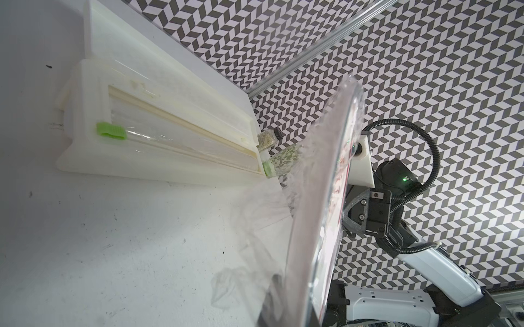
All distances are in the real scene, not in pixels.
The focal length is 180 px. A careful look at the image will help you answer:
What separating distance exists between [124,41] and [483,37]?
0.965 metres

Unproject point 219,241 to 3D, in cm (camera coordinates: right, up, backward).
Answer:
(-10.2, -14.0, -37.6)

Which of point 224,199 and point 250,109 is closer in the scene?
point 224,199

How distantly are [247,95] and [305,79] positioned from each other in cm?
27.1

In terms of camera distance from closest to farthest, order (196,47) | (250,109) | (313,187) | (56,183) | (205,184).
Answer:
(313,187), (56,183), (205,184), (196,47), (250,109)

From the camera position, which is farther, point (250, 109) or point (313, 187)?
point (250, 109)

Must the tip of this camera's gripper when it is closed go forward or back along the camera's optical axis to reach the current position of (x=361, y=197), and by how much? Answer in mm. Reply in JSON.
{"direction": "forward", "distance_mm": 188}

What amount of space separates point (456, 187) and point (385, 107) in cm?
35.3

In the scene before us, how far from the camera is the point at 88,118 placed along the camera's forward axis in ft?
0.573

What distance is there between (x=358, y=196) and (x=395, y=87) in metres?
0.613

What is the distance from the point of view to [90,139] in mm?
171

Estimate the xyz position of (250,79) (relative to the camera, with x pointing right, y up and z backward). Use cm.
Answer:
(-8.0, 36.1, -79.3)

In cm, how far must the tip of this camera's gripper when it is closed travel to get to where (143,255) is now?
23.6

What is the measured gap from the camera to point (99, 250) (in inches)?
8.22

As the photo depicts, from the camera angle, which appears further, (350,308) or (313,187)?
(350,308)

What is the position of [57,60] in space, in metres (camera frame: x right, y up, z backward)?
(-0.280, 0.134, -0.242)

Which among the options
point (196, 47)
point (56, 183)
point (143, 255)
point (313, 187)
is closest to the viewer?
point (313, 187)

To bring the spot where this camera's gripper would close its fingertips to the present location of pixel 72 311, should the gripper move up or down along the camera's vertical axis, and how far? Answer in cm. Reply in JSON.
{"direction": "down", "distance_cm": 7.8}

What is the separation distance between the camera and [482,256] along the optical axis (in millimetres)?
616

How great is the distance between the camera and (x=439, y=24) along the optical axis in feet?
2.046

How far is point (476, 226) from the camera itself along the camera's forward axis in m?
0.616

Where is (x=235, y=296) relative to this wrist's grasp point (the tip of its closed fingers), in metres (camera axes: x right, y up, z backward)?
(-0.064, -0.174, -0.247)

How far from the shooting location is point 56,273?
0.175 meters

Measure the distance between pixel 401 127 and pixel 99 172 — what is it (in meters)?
0.850

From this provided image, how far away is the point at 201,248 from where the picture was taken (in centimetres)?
33.4

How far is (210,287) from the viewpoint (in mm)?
317

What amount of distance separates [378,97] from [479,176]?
0.407 m
